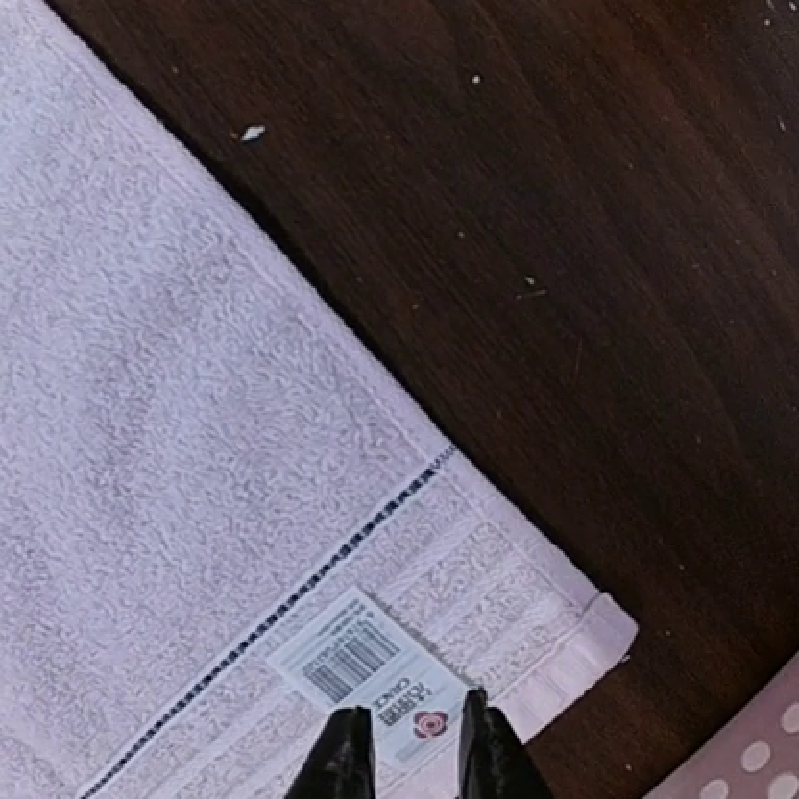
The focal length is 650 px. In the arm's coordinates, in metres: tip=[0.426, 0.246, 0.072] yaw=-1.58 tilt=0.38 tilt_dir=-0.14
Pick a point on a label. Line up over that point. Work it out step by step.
Label: at (354, 655)
Going straight down, the gripper lands at: (406, 609)
Error right in the image ≈ -0.013 m
Error up in the image ≈ -0.012 m
Image right, in the arm's axes = (cos(yaw), sin(yaw)) = (cos(-1.58), sin(-1.58)) = (-0.009, -1.000)
Image up, in the arm's axes = (-sin(yaw), cos(yaw)) = (1.000, -0.009)
Move = error right × image right + error up × image up = -0.013 × (-0.009, -1.000) + (-0.012) × (1.000, -0.009) = (-0.012, 0.013) m
Target = tip + move = (0.426, 0.246) + (-0.012, 0.013) = (0.414, 0.259) m
Distance to move = √((-0.012)² + 0.013²) = 0.018 m
Lined up already (within 0.02 m)? 0.018 < 0.02, so yes
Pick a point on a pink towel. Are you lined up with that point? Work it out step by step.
Pink towel: at (95, 450)
Going straight down, the gripper lands at: (406, 609)
Error right in the image ≈ -0.073 m
Error up in the image ≈ 0.039 m
Image right, in the arm's axes = (cos(yaw), sin(yaw)) = (cos(-1.58), sin(-1.58)) = (-0.009, -1.000)
Image up, in the arm's axes = (-sin(yaw), cos(yaw)) = (1.000, -0.009)
Move = error right × image right + error up × image up = -0.073 × (-0.009, -1.000) + 0.039 × (1.000, -0.009) = (0.040, 0.073) m
Target = tip + move = (0.426, 0.246) + (0.040, 0.073) = (0.466, 0.319) m
Distance to move = √(0.040² + 0.073²) = 0.083 m
Lined up (within 0.02 m)? 0.083 ≥ 0.02, so no
